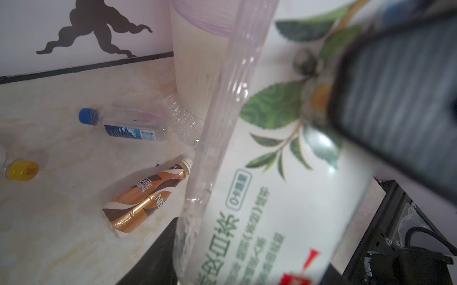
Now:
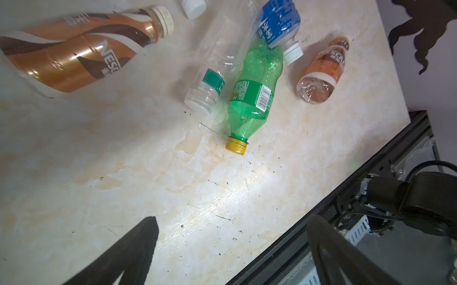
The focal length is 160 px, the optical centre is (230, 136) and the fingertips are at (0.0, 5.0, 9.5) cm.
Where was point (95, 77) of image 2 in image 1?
[148, 216]
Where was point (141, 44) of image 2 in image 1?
[176, 185]
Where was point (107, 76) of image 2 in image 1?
[154, 212]
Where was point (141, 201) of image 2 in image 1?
out of view
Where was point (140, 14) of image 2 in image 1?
[176, 169]
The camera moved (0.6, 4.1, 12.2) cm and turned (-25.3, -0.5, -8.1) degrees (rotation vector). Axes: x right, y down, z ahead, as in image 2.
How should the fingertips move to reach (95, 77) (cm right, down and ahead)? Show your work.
In image 1: (148, 216)
Lens distortion: small
Without the rotation = (148, 216) rotated by (25.3, 0.5, 8.1) degrees = (153, 129)
Shift in x = 153 − 95 = 58 px
Pixels from centre = 153 − 230 = -77 px
Depth = (focal length × move right − pixels from centre × move ahead) / shift = (160 × 0.6 − (-77) × 12.2) / 58 = (96 − (-939.4)) / 58 = 1035.4 / 58 = 17.9 cm
Right of the camera ≈ -15.2 cm
Down from the camera ≈ -6.2 cm
Offset = (right, down, depth) − fingertips = (-15.2, -6.2, 17.9) − (0.0, 5.0, 9.5) = (-15.2, -11.2, 8.4) cm
Is that point where the fingertips would close? no
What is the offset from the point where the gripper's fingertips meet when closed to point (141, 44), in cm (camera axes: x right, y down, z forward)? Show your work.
In image 1: (176, 185)
Lens distortion: small, but non-square pixels can throw off triangulation
Depth by eye ≈ 20.1 cm
Right of the camera ≈ -11.2 cm
Down from the camera ≈ -11.0 cm
Offset = (right, down, depth) − fingertips = (-11.2, -11.0, 20.1) − (0.0, 5.0, 9.5) = (-11.2, -16.0, 10.6) cm
Is that point where the fingertips would close? no
